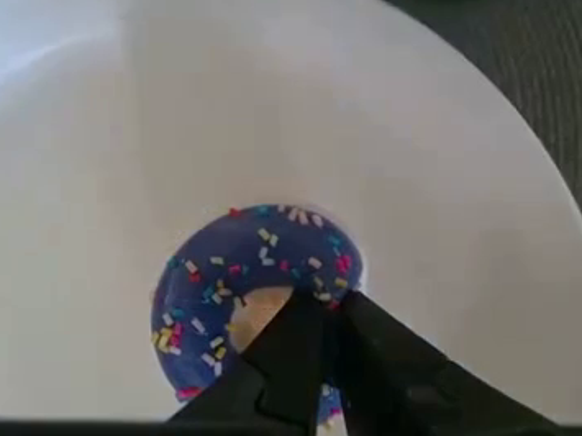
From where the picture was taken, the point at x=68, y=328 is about 0.13 m away.
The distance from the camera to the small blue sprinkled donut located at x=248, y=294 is 0.11 m.
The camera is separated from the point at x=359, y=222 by 0.14 m.
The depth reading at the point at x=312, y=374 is 0.07 m.
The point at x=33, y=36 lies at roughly 0.14 m from the camera.
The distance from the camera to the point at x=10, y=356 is 0.13 m.
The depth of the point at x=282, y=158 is 0.14 m.
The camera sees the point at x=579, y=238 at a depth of 0.13 m.
